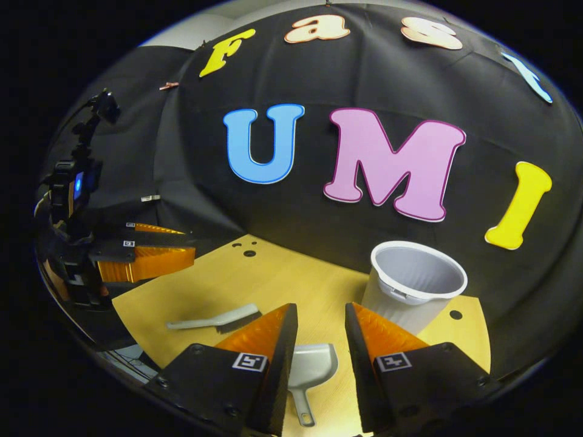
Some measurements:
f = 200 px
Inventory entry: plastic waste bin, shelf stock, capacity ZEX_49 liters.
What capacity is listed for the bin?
ZEX_49 liters

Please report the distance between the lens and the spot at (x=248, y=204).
31.6 inches.

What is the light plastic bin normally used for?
Holding trash

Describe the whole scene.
A gripper with orange-lined fingers reaches over a light wooden table holding a brush, a dustpan and a plastic bin. Behind it, colorful letters are fixed to a black cloth backdrop. Another gripper with orange fingers is visible on the left.

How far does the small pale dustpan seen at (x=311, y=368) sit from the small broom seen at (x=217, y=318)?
9.9 inches.

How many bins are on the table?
Just one

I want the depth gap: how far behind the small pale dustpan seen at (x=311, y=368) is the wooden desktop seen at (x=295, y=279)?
12.9 inches.

